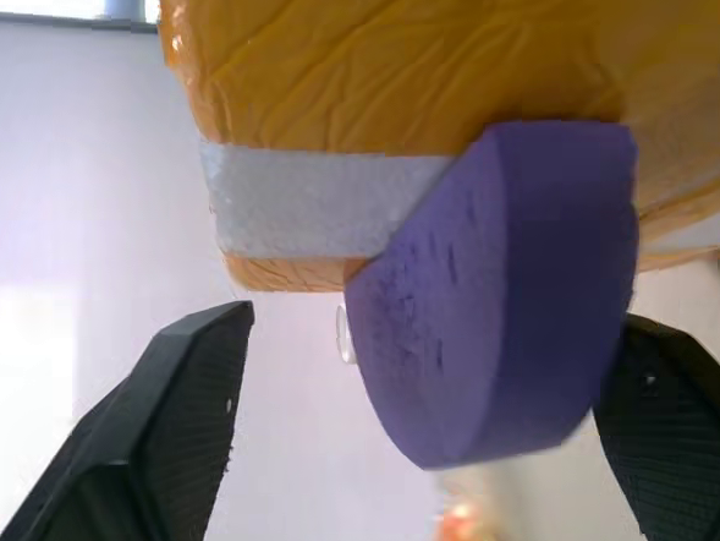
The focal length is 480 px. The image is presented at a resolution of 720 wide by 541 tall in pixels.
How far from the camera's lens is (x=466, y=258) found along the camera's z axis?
67 mm

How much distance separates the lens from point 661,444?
0.234ft

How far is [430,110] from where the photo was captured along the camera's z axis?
64 millimetres

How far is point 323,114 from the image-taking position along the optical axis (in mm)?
62

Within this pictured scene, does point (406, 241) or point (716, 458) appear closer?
point (716, 458)

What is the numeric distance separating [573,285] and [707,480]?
0.03 m

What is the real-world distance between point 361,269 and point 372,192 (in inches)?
1.09

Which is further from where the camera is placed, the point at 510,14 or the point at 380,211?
the point at 380,211

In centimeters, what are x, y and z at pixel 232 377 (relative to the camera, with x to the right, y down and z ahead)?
(-2.4, 2.1, 9.2)

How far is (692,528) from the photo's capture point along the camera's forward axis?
65mm

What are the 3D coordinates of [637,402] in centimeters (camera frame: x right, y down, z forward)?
(4.4, 2.1, 7.5)

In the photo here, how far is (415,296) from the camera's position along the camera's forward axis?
8.3 cm

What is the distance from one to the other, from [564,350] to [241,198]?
1.97 inches

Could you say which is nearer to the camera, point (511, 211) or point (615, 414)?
point (511, 211)

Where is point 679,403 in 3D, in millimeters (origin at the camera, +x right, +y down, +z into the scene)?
(46, 19, 68)

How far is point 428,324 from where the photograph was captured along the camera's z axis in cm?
8.0

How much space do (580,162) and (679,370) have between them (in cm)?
3.5

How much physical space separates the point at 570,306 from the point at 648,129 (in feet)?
0.09

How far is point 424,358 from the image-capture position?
0.08 meters

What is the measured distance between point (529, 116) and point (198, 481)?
0.233ft

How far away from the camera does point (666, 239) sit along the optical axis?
10.3 cm
